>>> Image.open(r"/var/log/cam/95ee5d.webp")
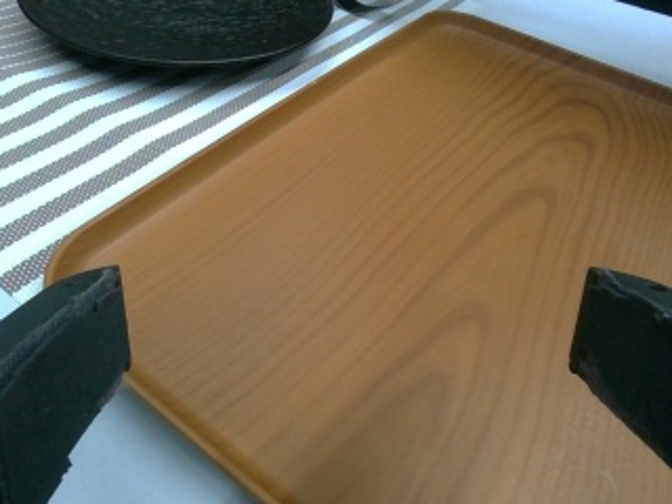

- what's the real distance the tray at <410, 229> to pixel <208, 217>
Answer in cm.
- Approx. 9.4 cm.
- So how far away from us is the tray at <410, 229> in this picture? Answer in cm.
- Approx. 21.8 cm.
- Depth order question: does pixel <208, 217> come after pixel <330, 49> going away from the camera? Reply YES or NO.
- NO.
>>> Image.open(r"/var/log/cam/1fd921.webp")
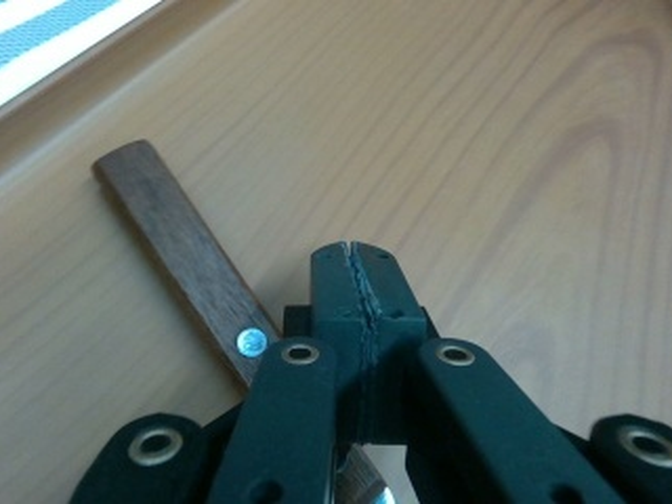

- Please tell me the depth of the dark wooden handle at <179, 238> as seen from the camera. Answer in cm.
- Approx. 10.6 cm.
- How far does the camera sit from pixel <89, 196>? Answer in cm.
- Approx. 11.4 cm.
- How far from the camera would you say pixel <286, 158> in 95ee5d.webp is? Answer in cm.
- Approx. 23.8 cm.
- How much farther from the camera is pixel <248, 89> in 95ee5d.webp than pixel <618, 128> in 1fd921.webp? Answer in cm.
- 10.5 cm.
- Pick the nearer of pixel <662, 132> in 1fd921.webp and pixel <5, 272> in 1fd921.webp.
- Pixel <5, 272> in 1fd921.webp.
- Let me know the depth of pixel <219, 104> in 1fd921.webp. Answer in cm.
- Approx. 13.8 cm.
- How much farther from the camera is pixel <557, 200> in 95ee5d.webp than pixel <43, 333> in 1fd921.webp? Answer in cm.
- 15.3 cm.
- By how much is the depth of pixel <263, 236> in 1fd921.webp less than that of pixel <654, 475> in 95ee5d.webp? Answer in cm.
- 3.8 cm.
